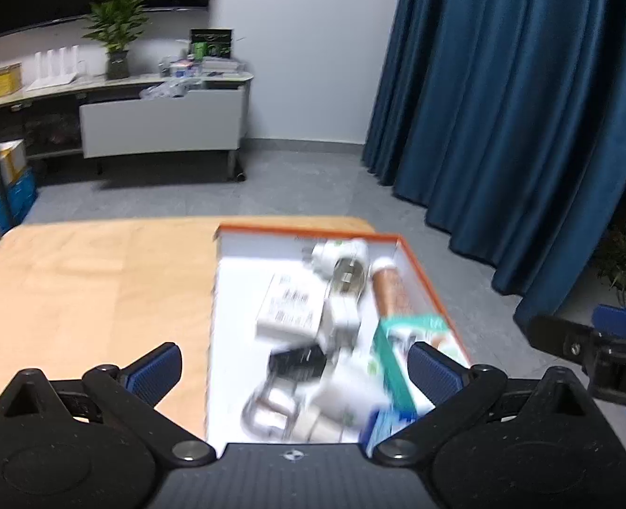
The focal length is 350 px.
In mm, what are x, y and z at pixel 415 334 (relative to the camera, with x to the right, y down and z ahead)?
(96, 74, 313)

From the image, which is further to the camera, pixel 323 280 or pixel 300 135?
pixel 300 135

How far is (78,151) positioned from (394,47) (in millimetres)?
1521

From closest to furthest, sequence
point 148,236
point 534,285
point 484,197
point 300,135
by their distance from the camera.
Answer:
point 148,236
point 534,285
point 484,197
point 300,135

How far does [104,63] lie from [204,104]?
2.179ft

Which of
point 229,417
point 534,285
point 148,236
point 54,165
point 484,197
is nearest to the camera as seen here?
point 229,417

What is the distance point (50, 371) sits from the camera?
0.823ft

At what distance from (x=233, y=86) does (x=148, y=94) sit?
0.336m

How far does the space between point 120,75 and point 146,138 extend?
353 millimetres

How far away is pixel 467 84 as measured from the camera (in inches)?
46.12

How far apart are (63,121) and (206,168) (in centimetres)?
71.4

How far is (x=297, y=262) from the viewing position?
44.2 cm

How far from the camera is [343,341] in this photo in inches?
13.21

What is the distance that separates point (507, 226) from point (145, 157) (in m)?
1.651

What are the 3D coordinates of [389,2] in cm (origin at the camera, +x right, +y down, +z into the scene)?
(41.3, -131.0, 144.8)

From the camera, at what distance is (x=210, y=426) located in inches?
9.97

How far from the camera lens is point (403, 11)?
136.4 cm

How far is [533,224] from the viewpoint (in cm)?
99.7

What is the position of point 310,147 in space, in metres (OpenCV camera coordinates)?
(-0.012, -0.600, 1.897)

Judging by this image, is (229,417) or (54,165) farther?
(54,165)

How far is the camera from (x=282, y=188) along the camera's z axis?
1514 mm

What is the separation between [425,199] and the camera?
1579 mm
